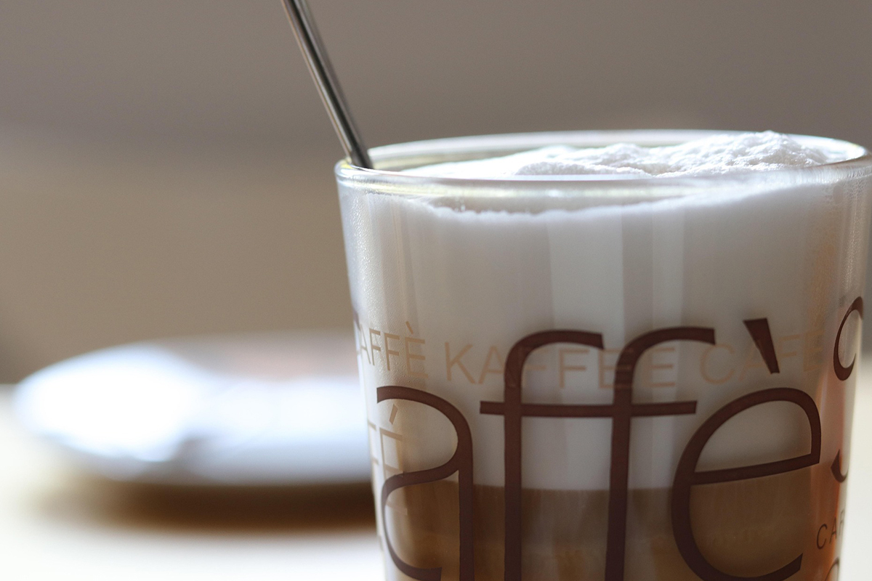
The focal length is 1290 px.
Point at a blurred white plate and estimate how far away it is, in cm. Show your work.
Position in the image: (208, 411)
Endpoints: (14, 406), (362, 414)
Size in the image = √((362 − 14)² + (414 − 406)²) = 348 px
Actual size ≈ 9.5 cm
Depth = focal length × actual size / size in the image = 1290 × 9.5 / 348 = 35.2 cm
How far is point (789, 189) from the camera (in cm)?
19.0
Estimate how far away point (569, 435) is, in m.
0.194
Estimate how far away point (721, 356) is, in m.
0.191
